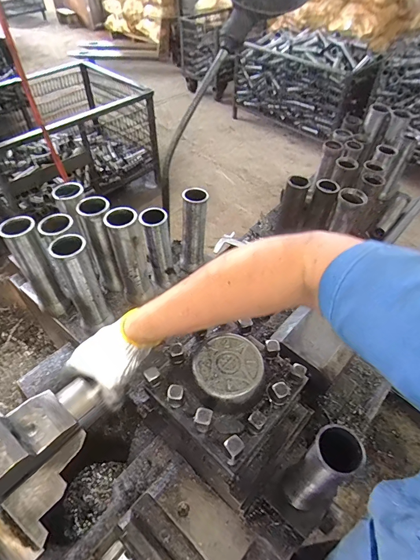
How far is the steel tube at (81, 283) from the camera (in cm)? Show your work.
Edge pixels: (61, 235), (104, 325)
Actual size ≈ 16.4 cm
Size in the image = √((104 − 61)² + (325 − 235)²) = 100 px
Focal length ≈ 340 px
Distance from the camera = focal length × actual size ÷ size in the image = 340 × 16.4 ÷ 100 = 55.8 cm
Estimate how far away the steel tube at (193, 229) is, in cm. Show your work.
Edge pixels: (195, 187), (195, 269)
Actual size ≈ 17.7 cm
Size in the image = 269 − 187 = 82 px
Distance from the camera = focal length × actual size ÷ size in the image = 340 × 17.7 ÷ 82 = 73.4 cm
